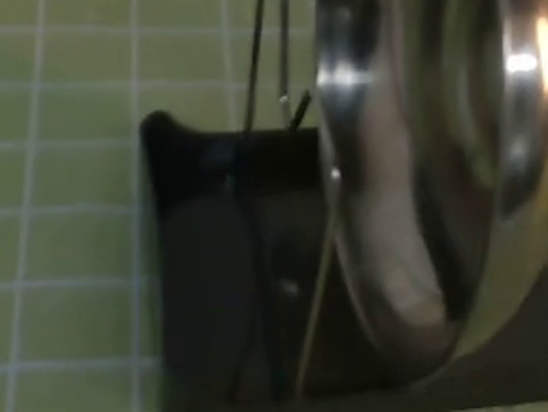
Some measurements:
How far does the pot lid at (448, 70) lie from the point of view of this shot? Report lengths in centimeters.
43.6cm

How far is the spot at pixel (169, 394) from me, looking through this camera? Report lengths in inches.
17.8in

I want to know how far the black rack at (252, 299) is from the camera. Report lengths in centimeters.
50.8cm

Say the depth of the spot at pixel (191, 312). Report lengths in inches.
19.7in

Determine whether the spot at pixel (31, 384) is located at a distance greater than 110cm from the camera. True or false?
false

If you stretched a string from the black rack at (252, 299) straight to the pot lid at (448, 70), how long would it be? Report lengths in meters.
0.141m

